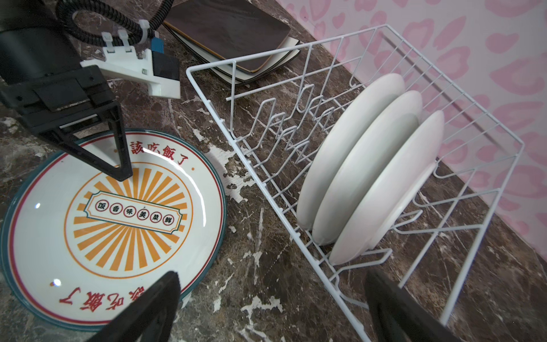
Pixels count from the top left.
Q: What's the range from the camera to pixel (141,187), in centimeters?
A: Maybe 24.6 centimeters.
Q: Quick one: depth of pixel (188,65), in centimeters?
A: 37.0 centimeters from the camera.
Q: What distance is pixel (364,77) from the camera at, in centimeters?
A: The depth is 51.7 centimeters.
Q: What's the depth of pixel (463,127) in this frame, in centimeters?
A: About 42.0 centimeters.
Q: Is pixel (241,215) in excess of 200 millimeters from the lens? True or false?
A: true
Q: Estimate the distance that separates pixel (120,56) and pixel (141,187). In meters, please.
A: 0.141 meters
